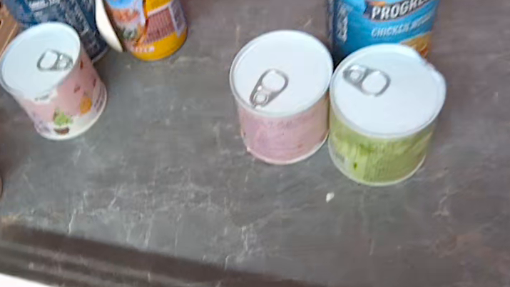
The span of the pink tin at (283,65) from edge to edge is 2.6 in.
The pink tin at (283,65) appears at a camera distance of 14.1 in.
